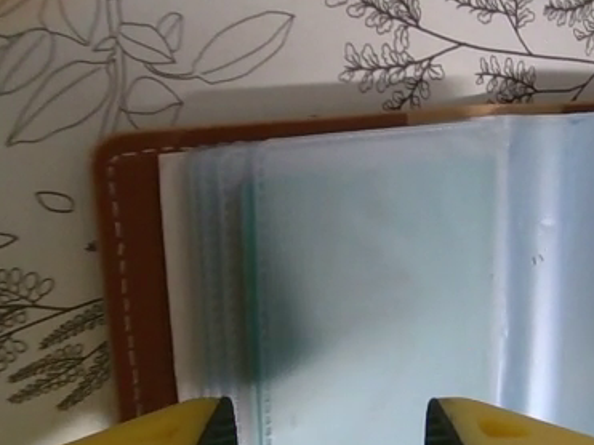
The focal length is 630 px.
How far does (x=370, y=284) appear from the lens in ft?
0.37

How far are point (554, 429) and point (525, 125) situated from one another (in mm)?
71

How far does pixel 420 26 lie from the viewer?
12.1 cm

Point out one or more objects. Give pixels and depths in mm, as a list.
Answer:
- pale sleeves (442,277): 121 mm

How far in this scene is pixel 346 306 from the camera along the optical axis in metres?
0.11

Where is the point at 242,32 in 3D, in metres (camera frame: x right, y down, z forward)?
(-0.009, -0.032, 0.104)

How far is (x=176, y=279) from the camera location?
0.10 meters

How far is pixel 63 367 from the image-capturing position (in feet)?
0.33

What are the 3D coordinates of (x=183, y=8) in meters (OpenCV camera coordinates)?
(-0.018, -0.034, 0.098)

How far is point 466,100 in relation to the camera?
0.428ft

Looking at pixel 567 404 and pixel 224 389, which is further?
pixel 567 404

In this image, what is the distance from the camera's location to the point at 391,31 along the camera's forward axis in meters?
0.12

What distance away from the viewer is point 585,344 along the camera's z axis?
14.8 cm

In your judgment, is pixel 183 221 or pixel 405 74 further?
pixel 405 74

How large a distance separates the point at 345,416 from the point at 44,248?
60mm

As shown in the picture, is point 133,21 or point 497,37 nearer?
point 133,21

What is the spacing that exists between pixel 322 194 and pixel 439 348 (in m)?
0.04

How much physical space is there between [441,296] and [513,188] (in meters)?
0.03
